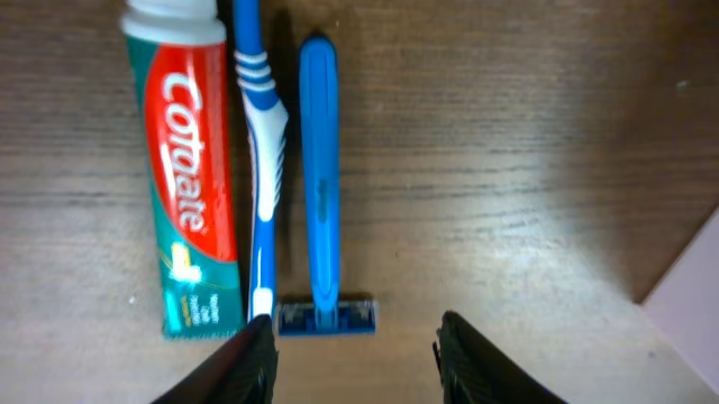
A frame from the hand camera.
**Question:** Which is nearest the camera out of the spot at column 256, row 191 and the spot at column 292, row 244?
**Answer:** The spot at column 256, row 191, I think.

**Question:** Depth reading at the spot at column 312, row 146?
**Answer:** Roughly 10.5 cm.

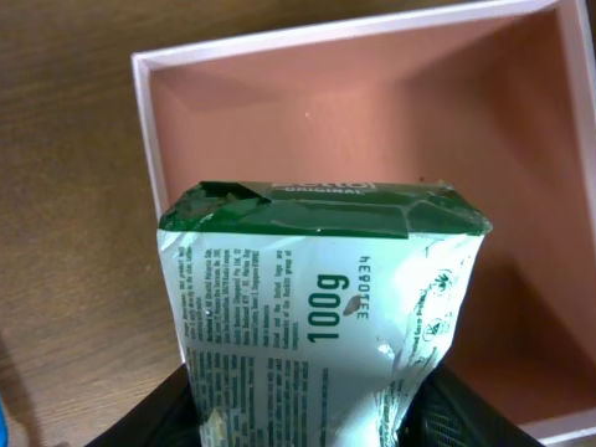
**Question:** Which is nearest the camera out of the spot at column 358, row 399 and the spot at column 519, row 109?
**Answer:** The spot at column 358, row 399, I think.

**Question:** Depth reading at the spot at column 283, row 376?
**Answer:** Roughly 6.8 cm.

